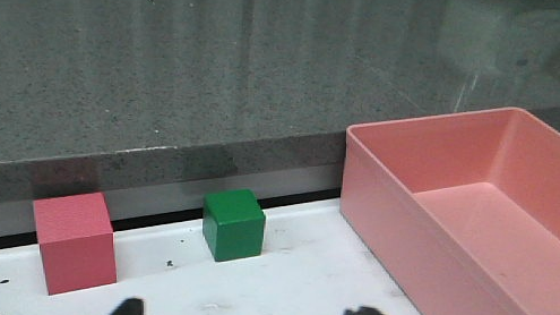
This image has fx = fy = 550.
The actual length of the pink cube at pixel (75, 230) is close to 8.4 cm.
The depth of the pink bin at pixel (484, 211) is 65.4 cm.
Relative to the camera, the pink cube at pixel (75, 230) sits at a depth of 46.7 cm.
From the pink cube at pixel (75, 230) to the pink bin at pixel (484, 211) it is 46.0 cm.
